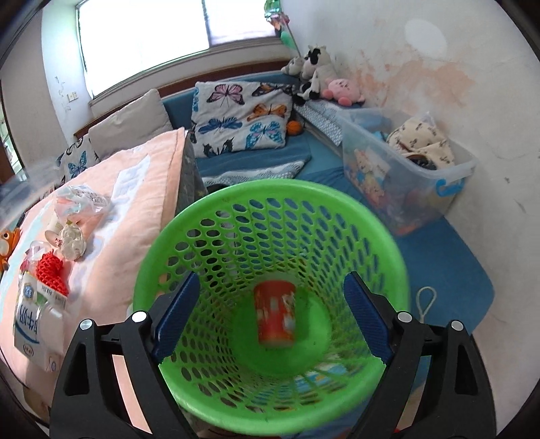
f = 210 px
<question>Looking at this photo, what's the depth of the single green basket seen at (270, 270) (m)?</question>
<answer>0.372m</answer>
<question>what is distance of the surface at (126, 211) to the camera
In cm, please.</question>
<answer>28.2cm</answer>
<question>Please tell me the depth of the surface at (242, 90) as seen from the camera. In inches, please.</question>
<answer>40.2in</answer>
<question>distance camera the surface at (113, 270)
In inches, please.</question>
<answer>7.8in</answer>
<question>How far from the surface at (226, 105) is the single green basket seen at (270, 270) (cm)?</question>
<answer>101.3cm</answer>
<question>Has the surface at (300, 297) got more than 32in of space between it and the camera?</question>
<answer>no</answer>
